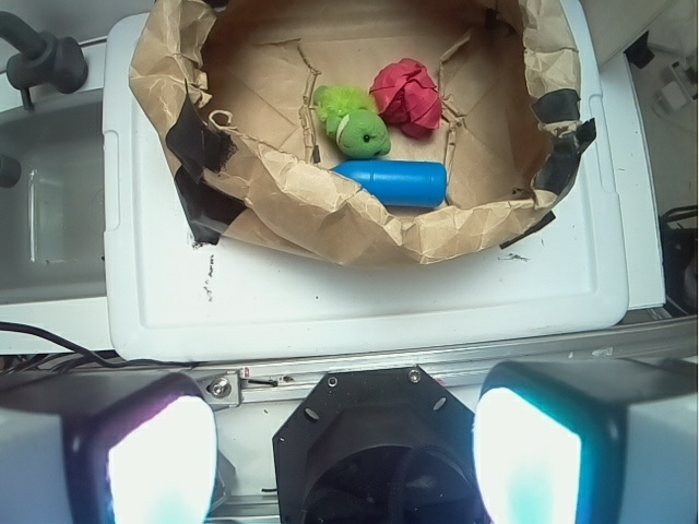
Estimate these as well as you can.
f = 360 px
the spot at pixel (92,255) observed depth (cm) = 29.6
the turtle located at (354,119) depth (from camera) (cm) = 24.2
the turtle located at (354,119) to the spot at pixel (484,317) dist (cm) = 17.7
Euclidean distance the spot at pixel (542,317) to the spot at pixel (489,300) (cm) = 4.4
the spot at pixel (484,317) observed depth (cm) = 27.8
